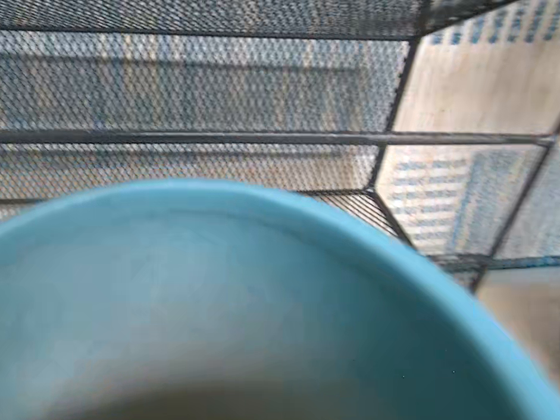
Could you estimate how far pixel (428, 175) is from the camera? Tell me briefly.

0.394 m, roughly.

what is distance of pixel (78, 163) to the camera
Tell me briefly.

The depth is 0.280 m.

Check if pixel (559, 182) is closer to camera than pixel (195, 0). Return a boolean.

false

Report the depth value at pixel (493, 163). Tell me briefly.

The depth is 0.407 m.

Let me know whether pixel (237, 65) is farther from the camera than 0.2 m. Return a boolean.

true

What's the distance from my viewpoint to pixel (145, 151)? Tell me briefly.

The camera is 0.295 m from pixel (145, 151).

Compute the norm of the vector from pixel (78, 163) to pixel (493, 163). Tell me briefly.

Estimated: 0.357 m.

